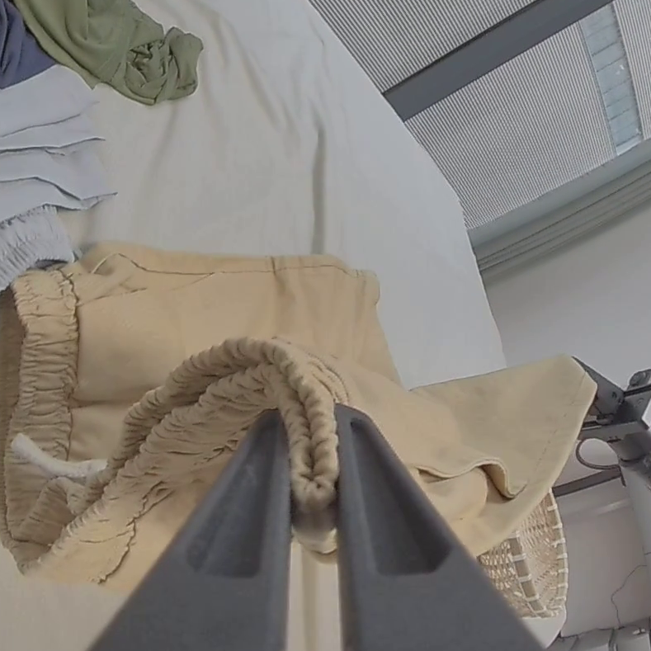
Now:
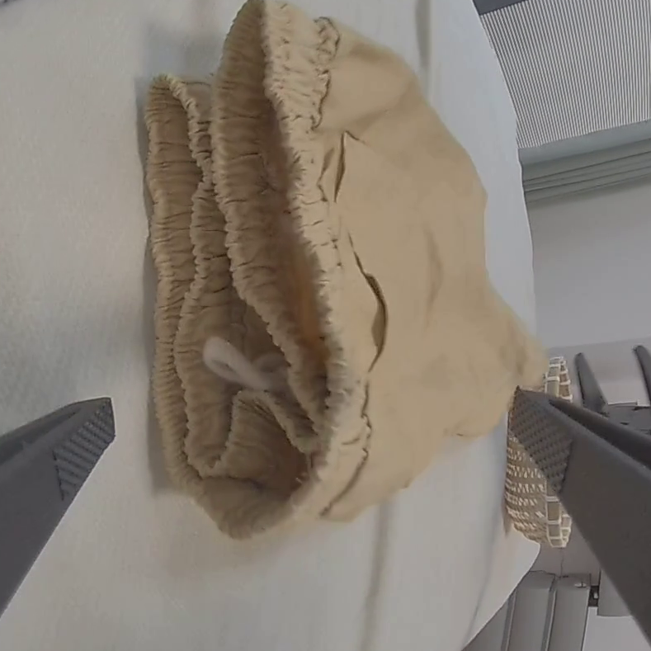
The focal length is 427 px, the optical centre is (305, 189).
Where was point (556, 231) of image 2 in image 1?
[544, 290]
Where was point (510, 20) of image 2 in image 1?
[453, 106]
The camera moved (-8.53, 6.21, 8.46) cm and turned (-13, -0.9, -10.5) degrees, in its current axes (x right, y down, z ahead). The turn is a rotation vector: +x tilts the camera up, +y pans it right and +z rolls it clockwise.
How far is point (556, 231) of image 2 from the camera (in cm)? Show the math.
Match in image 1: (544, 290)
Lens distortion: too large to triangulate
Depth by eye: about 192.8 cm
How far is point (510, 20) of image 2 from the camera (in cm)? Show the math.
Match in image 1: (453, 106)
Lens distortion: too large to triangulate
Depth by eye: about 149.1 cm
